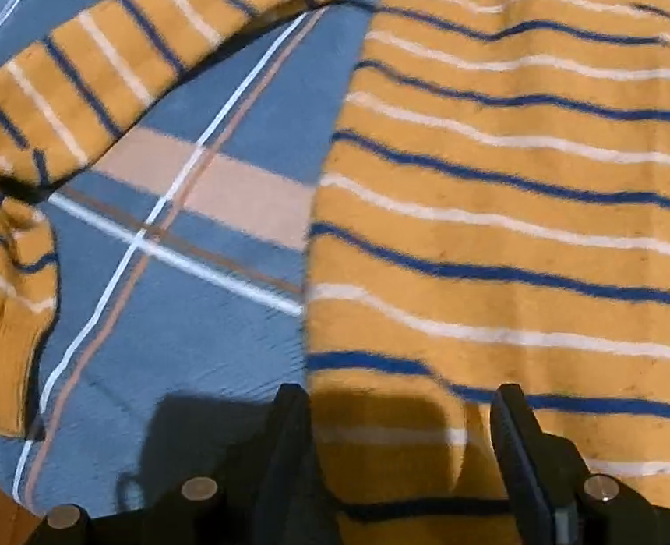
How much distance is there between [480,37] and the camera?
0.631 ft

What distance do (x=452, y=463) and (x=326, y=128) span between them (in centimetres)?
13.1

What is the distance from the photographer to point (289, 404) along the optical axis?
0.346 ft

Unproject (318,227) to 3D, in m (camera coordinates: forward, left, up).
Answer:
(0.160, 0.006, 0.015)

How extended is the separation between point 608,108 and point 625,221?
49 mm

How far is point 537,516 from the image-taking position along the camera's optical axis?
0.07 metres

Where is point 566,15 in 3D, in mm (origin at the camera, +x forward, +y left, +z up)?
(172, -99, 115)

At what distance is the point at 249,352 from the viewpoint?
6.08 inches

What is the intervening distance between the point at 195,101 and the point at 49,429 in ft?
0.49

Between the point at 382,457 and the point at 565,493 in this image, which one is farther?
the point at 382,457

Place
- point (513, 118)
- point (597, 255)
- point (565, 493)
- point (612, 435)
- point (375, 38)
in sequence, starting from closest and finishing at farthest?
point (565, 493) < point (612, 435) < point (597, 255) < point (513, 118) < point (375, 38)

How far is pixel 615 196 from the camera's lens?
0.14m

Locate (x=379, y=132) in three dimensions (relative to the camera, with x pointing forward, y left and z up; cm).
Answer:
(17.4, -1.6, 5.3)

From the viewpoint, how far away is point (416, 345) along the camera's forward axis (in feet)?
0.46

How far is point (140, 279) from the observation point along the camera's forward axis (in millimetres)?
171

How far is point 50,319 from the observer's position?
0.539ft

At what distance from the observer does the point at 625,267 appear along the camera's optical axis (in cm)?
13.6

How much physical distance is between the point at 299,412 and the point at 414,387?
4.0 centimetres

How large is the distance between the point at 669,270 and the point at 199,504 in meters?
0.16

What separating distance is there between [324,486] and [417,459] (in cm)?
3.3

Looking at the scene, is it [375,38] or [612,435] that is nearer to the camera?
[612,435]

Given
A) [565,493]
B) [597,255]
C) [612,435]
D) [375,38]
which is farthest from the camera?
[375,38]

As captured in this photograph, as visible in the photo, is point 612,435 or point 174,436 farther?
point 174,436
